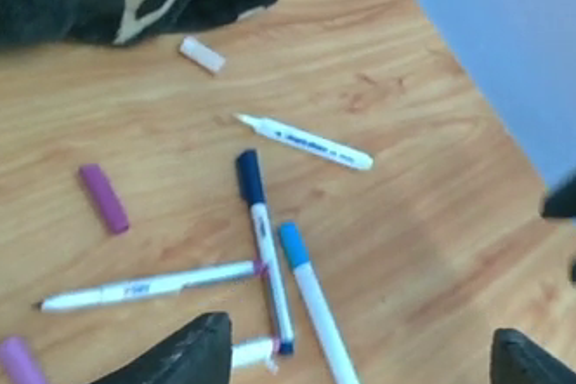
> how much do we shift the wrist sideways to center the fingers on the light-blue cap at (290, 237)
I need it in cm.
5.0 to the left
> how much do we shift the wrist sideways to center the fingers on the dark blue cap at (248, 169)
I need it in cm.
7.8 to the left
> how much do we shift the wrist sideways to center the fingers on the white pen at (337, 152)
I need it in cm.
2.3 to the left
> What forward advance puts the fingertips level with the white pen at (337, 152)? I need it in cm.
29.6
> How much more forward travel do the fingers need to be level with the light-blue cap at (290, 237)? I need it in cm.
20.8
> What's the forward offset of the dark blue cap at (248, 169) from the fingertips along the tool axis? I need it in cm.
24.4
